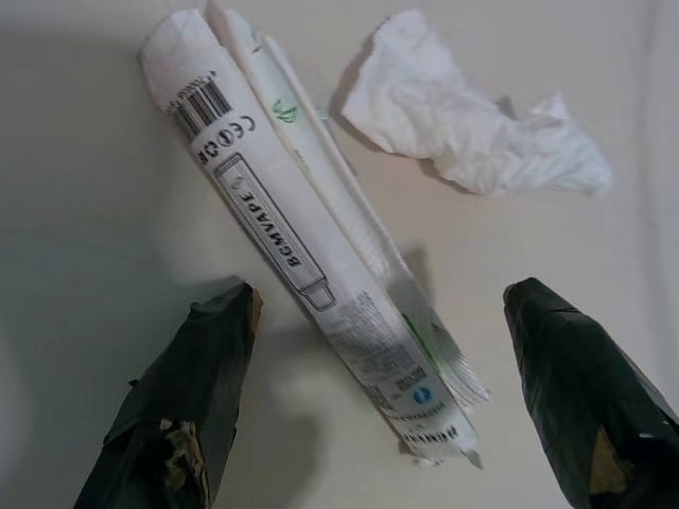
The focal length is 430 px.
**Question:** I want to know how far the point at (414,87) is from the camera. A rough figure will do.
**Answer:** 0.12m.

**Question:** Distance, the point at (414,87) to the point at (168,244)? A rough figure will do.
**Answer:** About 0.08m apart.

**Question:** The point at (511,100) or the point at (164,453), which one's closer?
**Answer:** That would be the point at (164,453).

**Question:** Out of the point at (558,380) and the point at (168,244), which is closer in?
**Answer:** The point at (558,380) is nearer the lens.

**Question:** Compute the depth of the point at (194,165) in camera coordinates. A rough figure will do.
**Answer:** The point at (194,165) sits about 0.10m away.

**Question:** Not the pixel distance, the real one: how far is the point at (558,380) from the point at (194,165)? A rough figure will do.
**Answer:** It comes to 0.09m.

